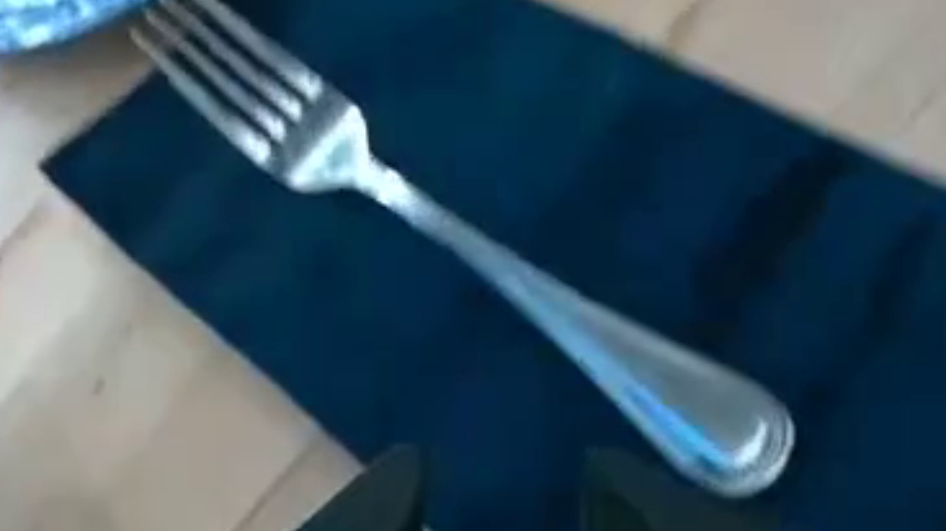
Operator: how far left-right is the silver fork seen at (658, 390) relative to the hand
A rough figure will do.
Robot: Right 38 millimetres.
Operator: Horizontal alignment with the dark navy napkin seen at (802, 279) requires moving which way, left or right?
Robot: Right.
Operator: Robot, how far forward along the gripper's axis is the dark navy napkin seen at (802, 279) from your fingertips? A rough figure will do.
Robot: 65 millimetres.
Operator: wrist cam: the dark navy napkin seen at (802, 279) above or below the jaws' center line, how far
A rough figure will do.
Robot: Up 10 millimetres.
Operator: Still short of the silver fork seen at (658, 390) after the jaws advance 30 millimetres straight ahead? Write 1 for yes and 0 for no.
Robot: 1
